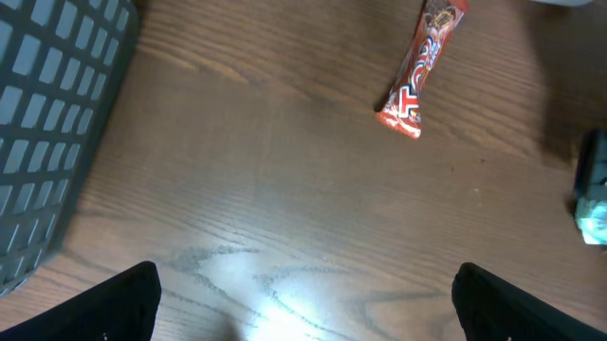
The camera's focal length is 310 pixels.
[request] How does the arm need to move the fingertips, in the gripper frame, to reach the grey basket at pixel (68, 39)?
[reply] left: 18.5 cm, up: 6.0 cm, forward: 18.8 cm
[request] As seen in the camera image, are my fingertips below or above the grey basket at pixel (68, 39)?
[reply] below
